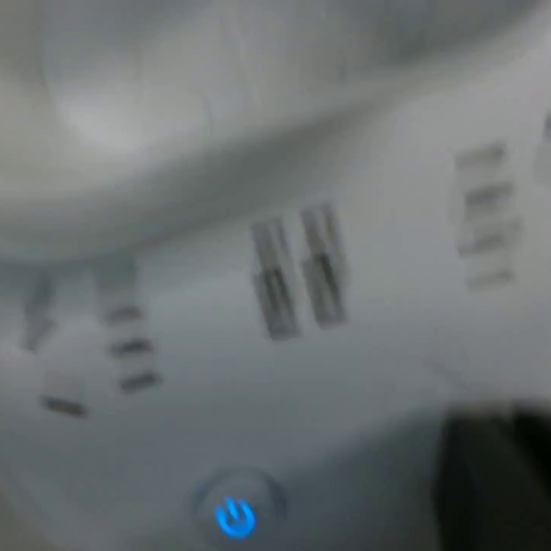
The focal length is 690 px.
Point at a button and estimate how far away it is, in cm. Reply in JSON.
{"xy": [239, 510], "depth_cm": 12.4}
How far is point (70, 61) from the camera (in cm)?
13.3
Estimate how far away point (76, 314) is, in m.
0.124
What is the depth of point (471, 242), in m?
0.121
